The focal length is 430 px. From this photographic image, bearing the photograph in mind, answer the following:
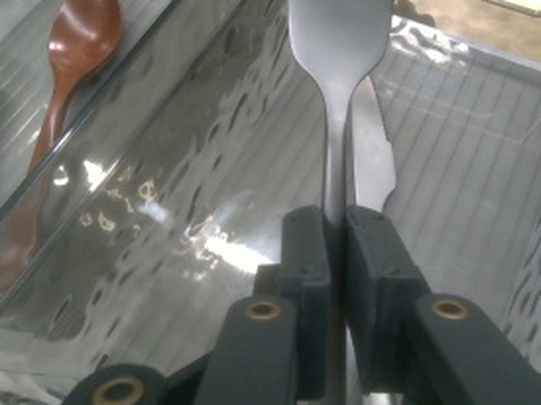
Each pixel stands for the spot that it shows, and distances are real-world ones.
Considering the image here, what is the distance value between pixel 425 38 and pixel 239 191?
148 mm

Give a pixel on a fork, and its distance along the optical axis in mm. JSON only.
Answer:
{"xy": [337, 36], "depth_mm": 83}

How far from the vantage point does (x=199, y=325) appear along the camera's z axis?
19.3cm

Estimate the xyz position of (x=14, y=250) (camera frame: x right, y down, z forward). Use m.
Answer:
(-0.084, 0.016, 0.145)

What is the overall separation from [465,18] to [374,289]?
0.228m

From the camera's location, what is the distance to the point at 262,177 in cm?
22.1

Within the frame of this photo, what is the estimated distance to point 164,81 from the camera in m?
0.180

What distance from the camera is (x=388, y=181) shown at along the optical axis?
210 mm

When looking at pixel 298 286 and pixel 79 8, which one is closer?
pixel 298 286

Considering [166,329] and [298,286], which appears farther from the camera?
[166,329]

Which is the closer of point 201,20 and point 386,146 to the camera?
point 201,20

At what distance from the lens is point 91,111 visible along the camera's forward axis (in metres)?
0.152

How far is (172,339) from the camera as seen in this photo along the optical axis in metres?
0.191

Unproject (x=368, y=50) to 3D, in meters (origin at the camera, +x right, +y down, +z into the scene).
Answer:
(0.019, -0.030, 0.083)

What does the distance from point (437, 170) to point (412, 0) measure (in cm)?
10.7

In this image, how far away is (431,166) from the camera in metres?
0.219

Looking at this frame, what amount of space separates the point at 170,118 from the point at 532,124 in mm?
190

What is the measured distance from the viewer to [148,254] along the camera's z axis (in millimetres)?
197
